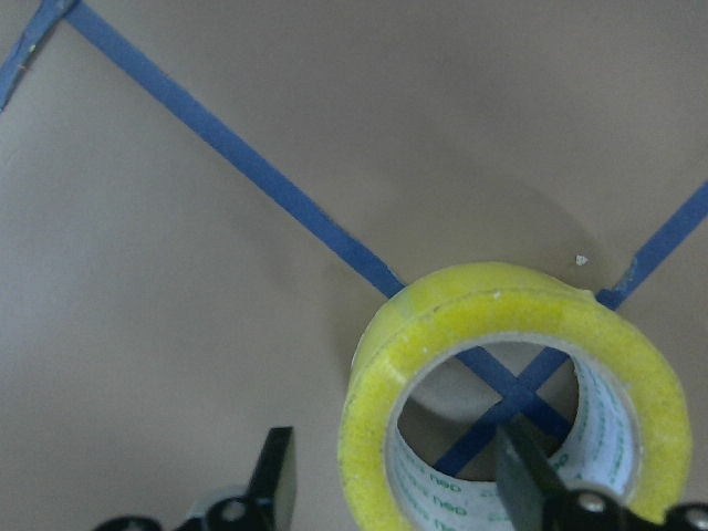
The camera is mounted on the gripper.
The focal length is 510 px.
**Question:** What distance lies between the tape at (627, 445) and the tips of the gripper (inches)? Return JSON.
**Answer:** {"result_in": 3.0}

